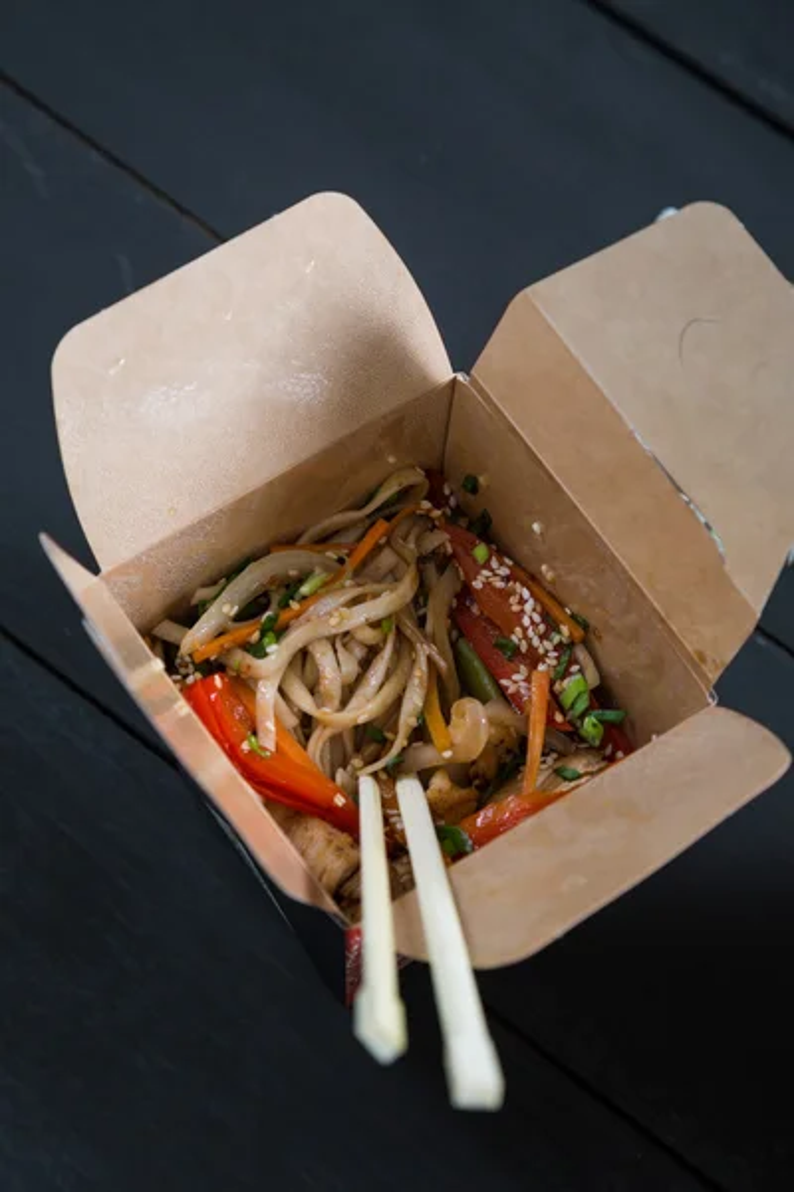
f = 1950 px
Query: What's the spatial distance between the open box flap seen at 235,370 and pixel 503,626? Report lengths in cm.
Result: 10.3 cm
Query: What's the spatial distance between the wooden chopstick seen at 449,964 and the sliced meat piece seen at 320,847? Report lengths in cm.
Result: 9.3 cm
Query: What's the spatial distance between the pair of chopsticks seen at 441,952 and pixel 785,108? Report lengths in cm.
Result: 38.6 cm
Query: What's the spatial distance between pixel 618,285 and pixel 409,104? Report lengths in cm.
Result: 23.3 cm
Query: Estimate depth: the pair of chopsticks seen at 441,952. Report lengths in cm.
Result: 39.8 cm
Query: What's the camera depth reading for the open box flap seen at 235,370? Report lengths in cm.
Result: 49.1 cm
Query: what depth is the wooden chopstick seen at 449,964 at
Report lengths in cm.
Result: 39.4 cm
